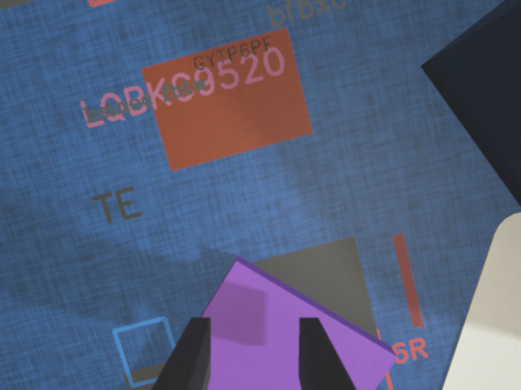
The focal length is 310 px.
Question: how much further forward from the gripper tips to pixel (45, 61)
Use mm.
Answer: 17mm

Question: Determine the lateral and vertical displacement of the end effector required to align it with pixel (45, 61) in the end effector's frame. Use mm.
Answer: left 73mm and up 95mm

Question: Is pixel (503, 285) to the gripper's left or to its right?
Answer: right

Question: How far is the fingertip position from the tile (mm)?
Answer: 12mm

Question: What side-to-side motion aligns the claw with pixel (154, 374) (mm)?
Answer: left 39mm

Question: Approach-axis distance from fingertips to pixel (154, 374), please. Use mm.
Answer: 18mm

